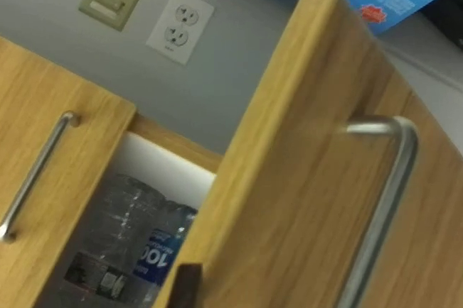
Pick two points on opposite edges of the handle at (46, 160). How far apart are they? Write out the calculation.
True size ≈ 10.7 cm
Endpoints: (1, 241), (73, 113)
Size in pixels = √((73 - 1)² + (241 - 113)²) = 147 px
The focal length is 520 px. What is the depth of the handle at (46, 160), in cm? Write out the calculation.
Depth = focal length × true size / size in pixels = 520 × 10.7 / 147 = 37.9 cm
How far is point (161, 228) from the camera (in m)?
0.611
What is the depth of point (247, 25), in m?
0.830
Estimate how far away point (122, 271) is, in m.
0.582
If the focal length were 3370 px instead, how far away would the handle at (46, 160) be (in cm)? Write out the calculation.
Depth = focal length × true size / size in pixels = 3370 × 10.7 / 147 = 245.3 cm
